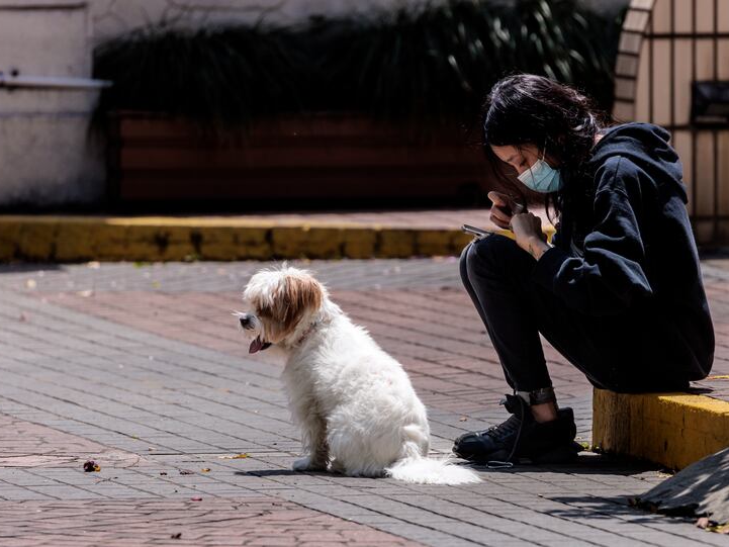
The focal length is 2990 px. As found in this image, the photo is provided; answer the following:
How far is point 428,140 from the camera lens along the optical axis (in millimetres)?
25217

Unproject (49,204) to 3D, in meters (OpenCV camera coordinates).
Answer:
(-2.65, -0.58, 25.06)

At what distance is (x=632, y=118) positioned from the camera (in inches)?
821

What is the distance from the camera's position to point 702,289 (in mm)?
10129

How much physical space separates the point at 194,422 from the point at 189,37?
12.9 metres

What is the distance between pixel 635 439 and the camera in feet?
35.1

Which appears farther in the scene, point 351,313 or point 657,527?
point 351,313

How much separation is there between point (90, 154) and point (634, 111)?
596cm

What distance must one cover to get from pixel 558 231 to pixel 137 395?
365 cm

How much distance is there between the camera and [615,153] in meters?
9.98

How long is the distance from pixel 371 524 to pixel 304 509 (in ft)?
1.52

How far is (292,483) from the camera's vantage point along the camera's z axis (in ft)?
33.1

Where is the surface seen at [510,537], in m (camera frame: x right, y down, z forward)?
(0.42, 0.76, 8.58)

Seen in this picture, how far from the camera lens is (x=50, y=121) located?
24.9m

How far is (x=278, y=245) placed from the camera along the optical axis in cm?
2181

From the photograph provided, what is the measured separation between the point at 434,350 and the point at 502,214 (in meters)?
5.00

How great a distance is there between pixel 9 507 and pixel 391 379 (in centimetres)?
147

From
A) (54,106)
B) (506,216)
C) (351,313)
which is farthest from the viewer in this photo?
(54,106)

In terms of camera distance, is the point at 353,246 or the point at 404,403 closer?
the point at 404,403

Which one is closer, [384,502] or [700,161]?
[384,502]

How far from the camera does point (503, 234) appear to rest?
34.8 feet

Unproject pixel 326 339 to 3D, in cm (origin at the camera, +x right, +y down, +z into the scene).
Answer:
(-14, 23, 1049)

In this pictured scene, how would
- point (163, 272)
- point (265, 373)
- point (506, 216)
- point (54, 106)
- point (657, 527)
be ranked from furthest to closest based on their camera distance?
point (54, 106), point (163, 272), point (265, 373), point (506, 216), point (657, 527)
